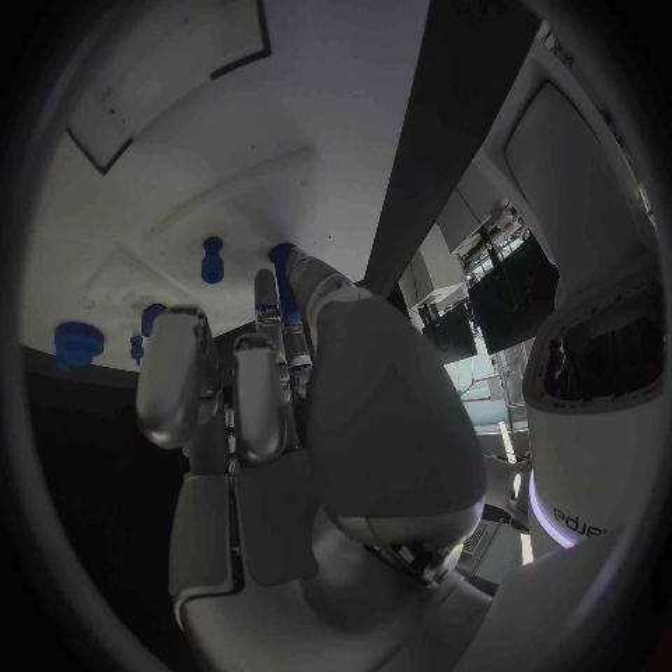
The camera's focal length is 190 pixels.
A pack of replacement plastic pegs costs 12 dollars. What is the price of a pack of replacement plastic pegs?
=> A pack costs 12 dollars.
quick q: the spot at pixel column 276, row 175 under 130 millimeters from the cam?
=> Yes
Is the camera closer to the blue peg at column 213, row 258 than to the spot at pixel column 333, row 210?
=> Yes
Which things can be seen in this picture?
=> A grey robotic hand, several blue plastic pieces, a pale board and part of a white robot arm are in view.
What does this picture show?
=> A grey robotic hand reaches toward blue plastic pieces on a pale surface, with a white robot arm on the right.
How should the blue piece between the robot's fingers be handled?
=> Grip it gently but firmly between the thumb and fingertips, and move it slowly so that it doesn't slip.
